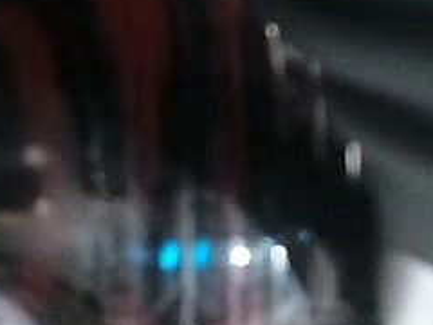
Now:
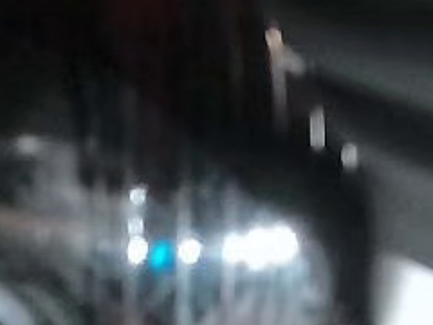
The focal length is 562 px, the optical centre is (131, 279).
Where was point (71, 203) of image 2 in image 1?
moved
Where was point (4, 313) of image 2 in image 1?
moved
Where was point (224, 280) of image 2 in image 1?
moved
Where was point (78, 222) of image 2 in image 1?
moved
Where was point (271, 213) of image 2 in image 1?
moved
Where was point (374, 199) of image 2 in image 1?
on the gripper
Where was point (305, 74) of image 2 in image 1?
on the gripper
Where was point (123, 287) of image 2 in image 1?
moved
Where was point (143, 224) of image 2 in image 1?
moved
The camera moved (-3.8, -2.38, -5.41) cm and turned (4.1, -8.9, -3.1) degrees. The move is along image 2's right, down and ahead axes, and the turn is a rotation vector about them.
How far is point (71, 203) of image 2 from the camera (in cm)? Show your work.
In image 1: it moved, so can't triangulate
Depth: about 6.4 cm
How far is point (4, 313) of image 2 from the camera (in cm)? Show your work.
In image 1: it moved, so can't triangulate
Depth: about 6.8 cm
